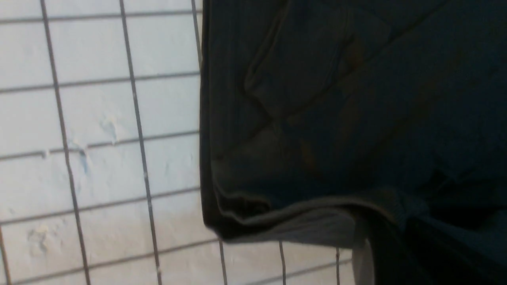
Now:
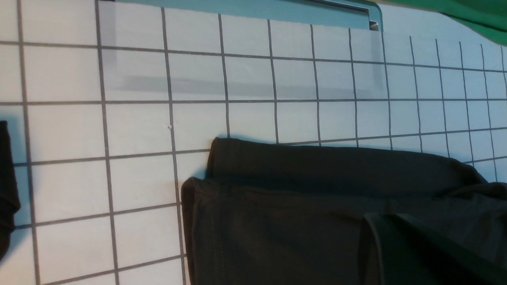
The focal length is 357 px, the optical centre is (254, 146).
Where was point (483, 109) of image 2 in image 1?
out of view
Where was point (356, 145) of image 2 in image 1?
out of view
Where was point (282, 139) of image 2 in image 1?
out of view
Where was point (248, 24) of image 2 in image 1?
out of view
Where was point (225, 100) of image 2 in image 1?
out of view
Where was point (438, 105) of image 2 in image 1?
out of view
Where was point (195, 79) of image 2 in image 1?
out of view
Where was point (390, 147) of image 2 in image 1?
out of view
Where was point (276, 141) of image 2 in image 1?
out of view
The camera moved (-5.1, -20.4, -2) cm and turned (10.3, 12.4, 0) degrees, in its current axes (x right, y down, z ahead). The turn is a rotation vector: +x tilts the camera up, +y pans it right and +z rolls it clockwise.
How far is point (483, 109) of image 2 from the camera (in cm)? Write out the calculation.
Same point in image 1: out of view, so can't triangulate
Estimated depth ≈ 45.7 cm
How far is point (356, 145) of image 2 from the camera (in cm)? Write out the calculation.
Same point in image 1: out of view, so can't triangulate
Estimated depth ≈ 35.5 cm
